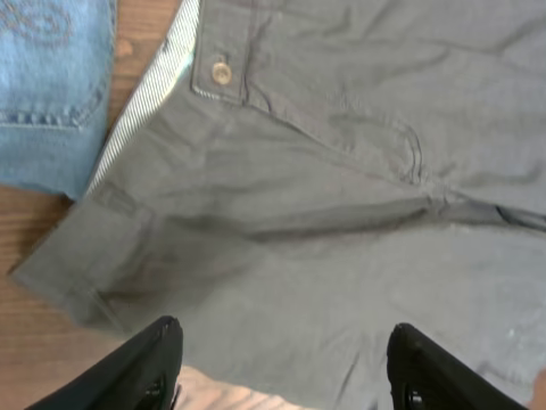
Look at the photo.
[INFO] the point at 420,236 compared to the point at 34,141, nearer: the point at 34,141
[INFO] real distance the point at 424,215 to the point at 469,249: 2.5 in
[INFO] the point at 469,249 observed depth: 13.8 in
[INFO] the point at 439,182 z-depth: 13.1 in
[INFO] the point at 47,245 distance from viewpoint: 10.5 in
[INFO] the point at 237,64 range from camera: 11.2 in
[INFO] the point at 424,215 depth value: 13.2 in
